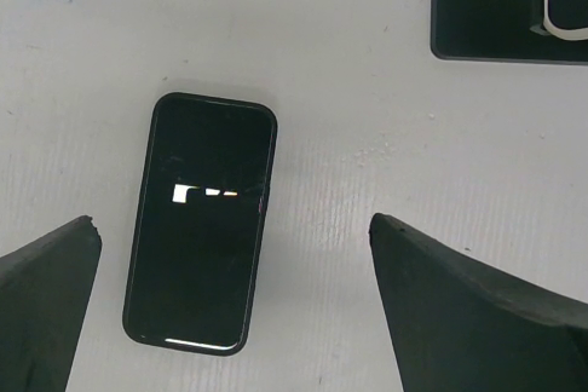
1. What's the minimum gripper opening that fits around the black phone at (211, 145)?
2.9 in
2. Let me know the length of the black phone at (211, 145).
5.9 in
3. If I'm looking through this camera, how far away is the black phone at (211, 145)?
11.0 in
